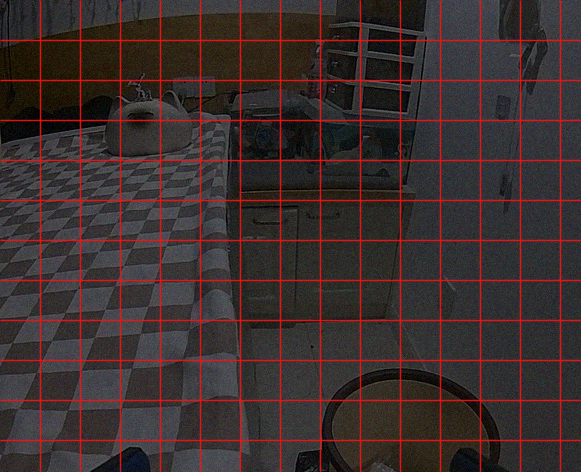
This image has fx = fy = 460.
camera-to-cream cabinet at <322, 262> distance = 1.52 m
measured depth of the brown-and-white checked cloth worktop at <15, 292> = 0.39 m
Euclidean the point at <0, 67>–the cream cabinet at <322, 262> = 1.59 m
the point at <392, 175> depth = 1.46 m
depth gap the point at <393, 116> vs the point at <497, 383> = 0.45 m
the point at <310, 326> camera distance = 1.60 m
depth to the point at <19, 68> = 1.59 m
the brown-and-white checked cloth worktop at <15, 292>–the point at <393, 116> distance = 1.21 m
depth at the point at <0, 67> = 1.57 m
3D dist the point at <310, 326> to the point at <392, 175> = 0.60 m
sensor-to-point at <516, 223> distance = 0.88 m
